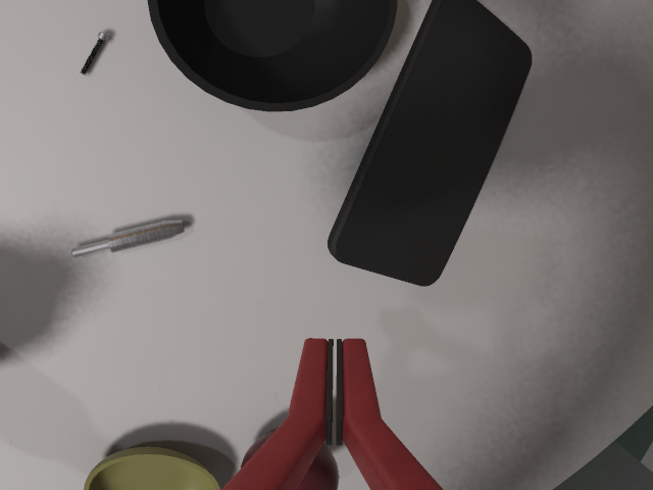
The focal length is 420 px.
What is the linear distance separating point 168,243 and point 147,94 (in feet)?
0.210

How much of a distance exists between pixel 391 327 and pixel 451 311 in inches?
1.73

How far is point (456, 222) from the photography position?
21.6 cm

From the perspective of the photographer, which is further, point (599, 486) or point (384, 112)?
point (599, 486)

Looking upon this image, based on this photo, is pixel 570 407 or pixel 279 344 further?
pixel 570 407

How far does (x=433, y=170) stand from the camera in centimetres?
19.9

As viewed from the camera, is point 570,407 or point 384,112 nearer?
point 384,112

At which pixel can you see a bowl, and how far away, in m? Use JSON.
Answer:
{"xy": [150, 472], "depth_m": 0.206}

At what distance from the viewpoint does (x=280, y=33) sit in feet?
0.504

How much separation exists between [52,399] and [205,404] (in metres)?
0.085

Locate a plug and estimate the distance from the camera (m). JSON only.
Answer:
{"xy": [134, 238], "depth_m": 0.158}

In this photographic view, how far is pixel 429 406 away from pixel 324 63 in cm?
23.9

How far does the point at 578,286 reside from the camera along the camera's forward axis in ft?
0.993

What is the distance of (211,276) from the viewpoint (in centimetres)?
18.5

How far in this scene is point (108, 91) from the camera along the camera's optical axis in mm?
141

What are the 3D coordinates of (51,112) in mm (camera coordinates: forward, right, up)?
(134, -109, 52)

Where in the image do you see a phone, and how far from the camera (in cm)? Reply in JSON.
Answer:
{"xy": [433, 144], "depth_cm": 19.3}

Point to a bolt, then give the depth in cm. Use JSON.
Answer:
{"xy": [94, 51], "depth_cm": 13.0}

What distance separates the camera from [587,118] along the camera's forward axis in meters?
0.241

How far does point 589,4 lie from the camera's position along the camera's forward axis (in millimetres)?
209

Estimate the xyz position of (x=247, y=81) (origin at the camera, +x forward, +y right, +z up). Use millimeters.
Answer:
(146, -30, 62)
